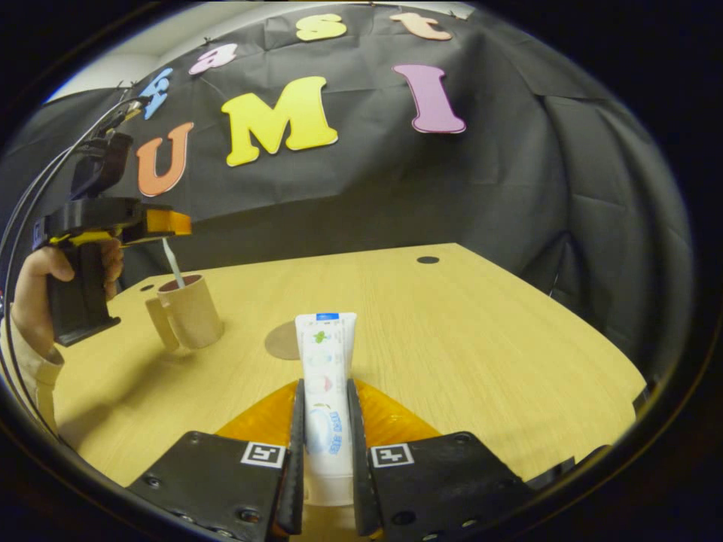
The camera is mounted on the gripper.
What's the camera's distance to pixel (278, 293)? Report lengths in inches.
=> 18.2
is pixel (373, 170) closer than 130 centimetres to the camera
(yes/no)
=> Yes
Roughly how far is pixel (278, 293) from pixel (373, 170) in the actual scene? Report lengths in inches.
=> 17.2
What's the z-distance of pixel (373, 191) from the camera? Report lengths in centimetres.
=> 62.7
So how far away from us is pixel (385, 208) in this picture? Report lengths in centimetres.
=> 64.8
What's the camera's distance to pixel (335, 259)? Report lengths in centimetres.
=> 65.4
